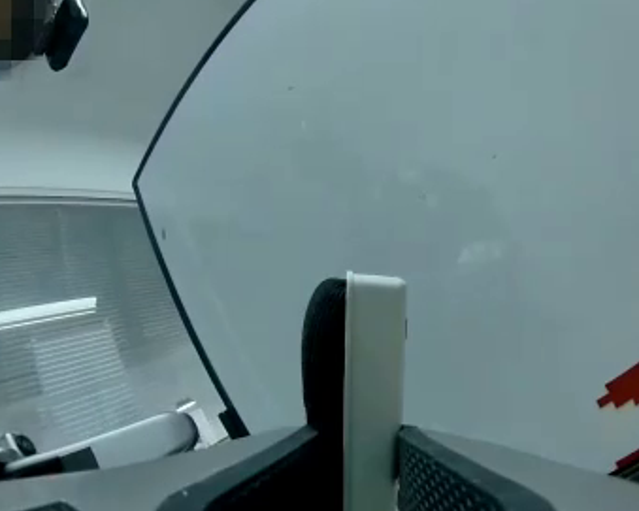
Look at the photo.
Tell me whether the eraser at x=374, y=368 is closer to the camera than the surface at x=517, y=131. yep
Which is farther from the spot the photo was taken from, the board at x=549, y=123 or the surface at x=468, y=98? The surface at x=468, y=98 sits farther back.
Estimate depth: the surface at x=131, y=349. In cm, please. Roughly 101.8 cm from the viewpoint.
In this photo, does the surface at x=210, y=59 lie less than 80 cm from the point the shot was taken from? yep
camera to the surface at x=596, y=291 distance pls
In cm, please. Depth: 16.9 cm.
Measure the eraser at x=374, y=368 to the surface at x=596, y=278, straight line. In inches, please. Roughly 8.7 in in a straight line.
